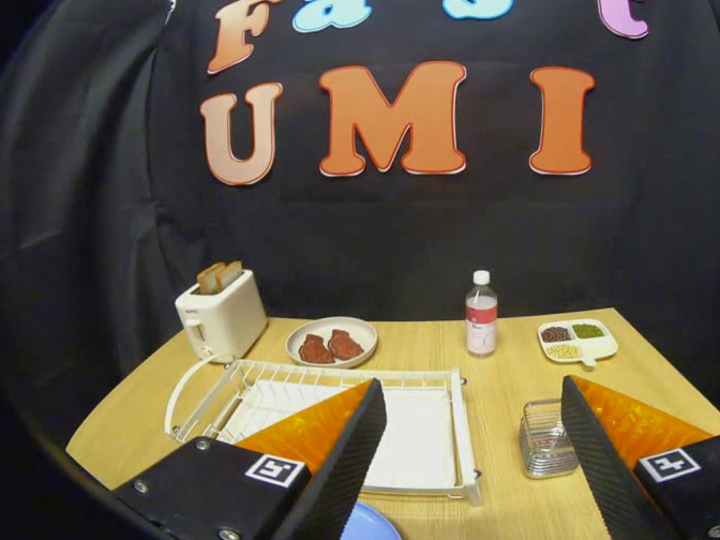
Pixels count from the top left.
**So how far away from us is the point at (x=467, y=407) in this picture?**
49.1 centimeters

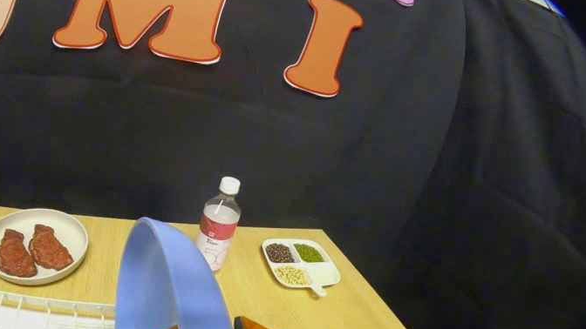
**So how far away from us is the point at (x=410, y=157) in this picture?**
83.3 centimeters

